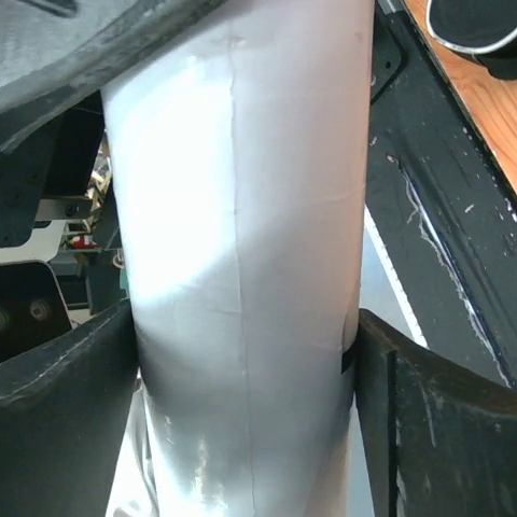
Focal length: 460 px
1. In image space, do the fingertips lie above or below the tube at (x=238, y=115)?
below
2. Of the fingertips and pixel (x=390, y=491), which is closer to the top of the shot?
the fingertips
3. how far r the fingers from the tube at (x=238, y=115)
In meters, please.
0.077
